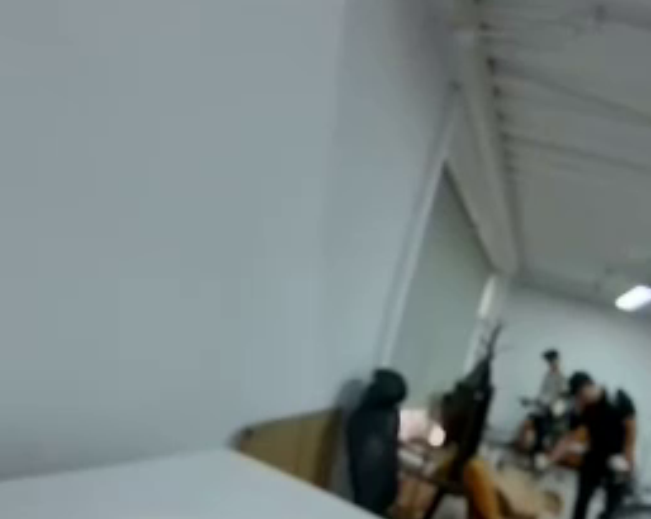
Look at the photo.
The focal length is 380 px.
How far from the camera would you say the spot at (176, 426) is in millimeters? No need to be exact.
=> 833 millimeters.
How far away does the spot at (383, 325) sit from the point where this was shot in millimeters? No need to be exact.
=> 1759 millimeters.
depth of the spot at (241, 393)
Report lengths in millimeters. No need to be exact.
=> 1018 millimeters.
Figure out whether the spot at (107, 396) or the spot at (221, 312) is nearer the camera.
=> The spot at (107, 396).
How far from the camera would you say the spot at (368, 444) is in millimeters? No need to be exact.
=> 1452 millimeters.
